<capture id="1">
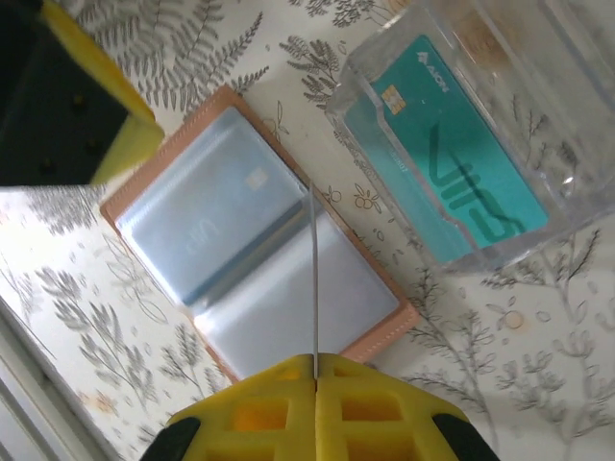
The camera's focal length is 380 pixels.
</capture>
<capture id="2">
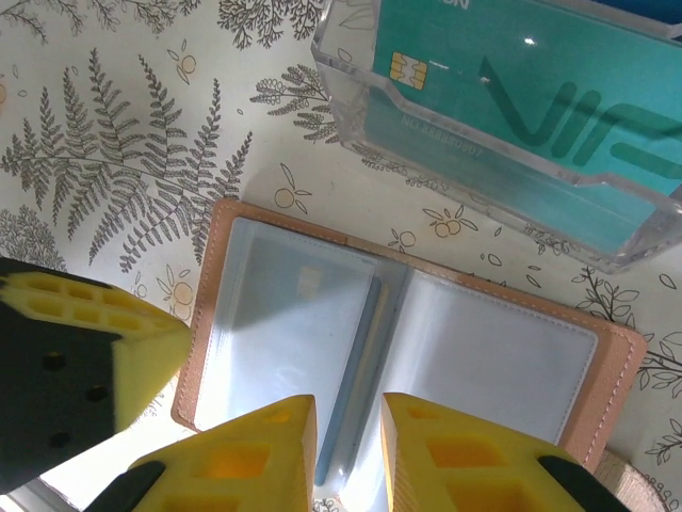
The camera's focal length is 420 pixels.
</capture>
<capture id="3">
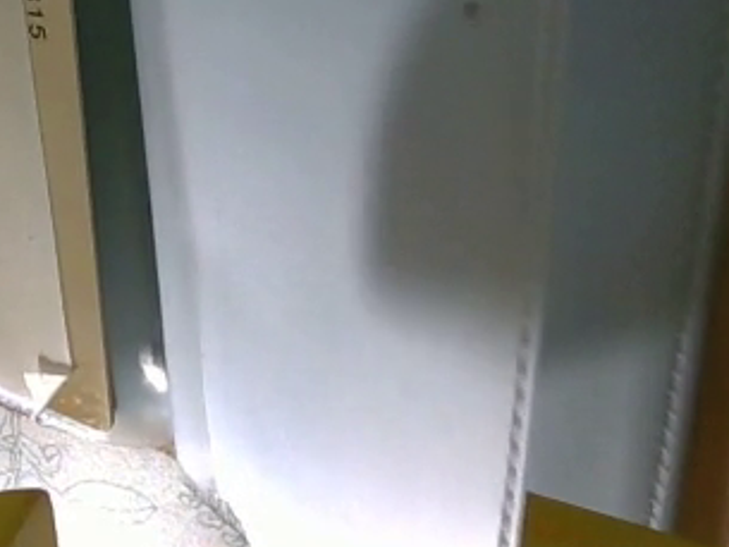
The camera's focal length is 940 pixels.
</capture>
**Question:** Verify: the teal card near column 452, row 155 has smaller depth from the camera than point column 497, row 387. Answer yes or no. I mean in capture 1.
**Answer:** Yes

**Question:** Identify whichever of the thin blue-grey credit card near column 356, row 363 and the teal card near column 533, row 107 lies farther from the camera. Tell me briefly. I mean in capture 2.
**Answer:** The thin blue-grey credit card, I'd say.

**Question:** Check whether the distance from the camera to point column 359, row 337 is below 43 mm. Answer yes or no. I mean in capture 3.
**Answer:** No

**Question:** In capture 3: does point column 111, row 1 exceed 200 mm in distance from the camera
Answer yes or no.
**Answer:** No

